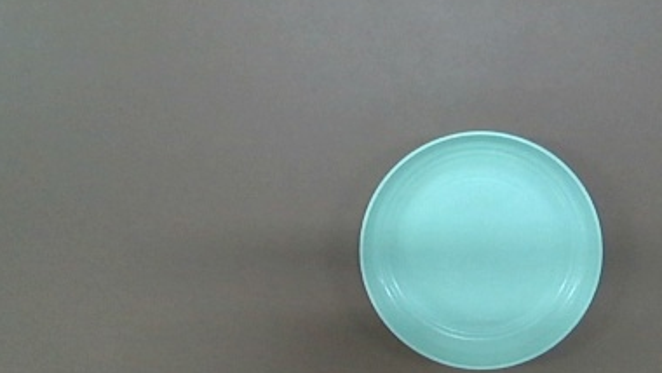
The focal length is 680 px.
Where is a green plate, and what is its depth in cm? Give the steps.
Location: (483, 250)
Edge pixels: (361, 250), (601, 250)
Apparent size = 601 − 361 = 240 px
Real size ≈ 19.5 cm
Depth = focal length × real size / apparent size = 680 × 19.5 / 240 = 55.2 cm
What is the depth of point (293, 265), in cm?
58.1
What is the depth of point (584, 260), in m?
0.55
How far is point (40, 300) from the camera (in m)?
0.59
